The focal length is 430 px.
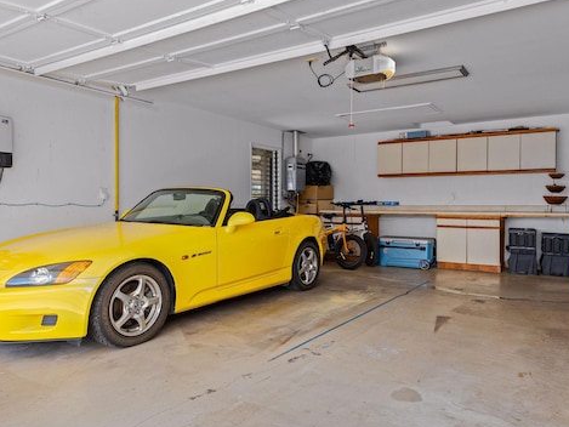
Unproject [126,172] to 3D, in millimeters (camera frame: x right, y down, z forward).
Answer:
(-1938, -502, 5317)

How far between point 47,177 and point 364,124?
16.3 ft

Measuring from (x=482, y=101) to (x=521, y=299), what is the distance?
269cm

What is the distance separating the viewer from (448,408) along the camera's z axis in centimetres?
219

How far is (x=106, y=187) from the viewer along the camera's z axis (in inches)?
200

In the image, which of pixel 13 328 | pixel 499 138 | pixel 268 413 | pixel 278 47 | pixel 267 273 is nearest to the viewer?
pixel 268 413

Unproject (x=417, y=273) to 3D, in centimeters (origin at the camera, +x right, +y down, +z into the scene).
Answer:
(197, 88, 635)

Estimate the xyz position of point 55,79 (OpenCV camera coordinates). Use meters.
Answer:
(-2.36, -1.38, 4.44)

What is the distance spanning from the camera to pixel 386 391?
2378mm

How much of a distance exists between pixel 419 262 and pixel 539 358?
3.97 metres

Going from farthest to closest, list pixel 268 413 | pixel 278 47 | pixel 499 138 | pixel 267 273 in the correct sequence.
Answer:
1. pixel 499 138
2. pixel 267 273
3. pixel 278 47
4. pixel 268 413

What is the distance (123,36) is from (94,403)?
2.59 m

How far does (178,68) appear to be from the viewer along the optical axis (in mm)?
4254

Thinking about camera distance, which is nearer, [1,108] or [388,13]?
[388,13]

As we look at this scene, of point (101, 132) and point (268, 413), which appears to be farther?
point (101, 132)

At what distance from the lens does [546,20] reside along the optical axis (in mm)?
3129

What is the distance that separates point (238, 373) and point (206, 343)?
1.96 feet

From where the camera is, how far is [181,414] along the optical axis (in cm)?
214

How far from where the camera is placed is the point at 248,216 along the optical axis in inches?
153

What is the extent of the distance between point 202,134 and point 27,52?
292 cm

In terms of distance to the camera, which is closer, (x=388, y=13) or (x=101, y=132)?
(x=388, y=13)

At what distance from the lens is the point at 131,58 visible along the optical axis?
3964mm

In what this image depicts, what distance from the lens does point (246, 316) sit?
3883mm
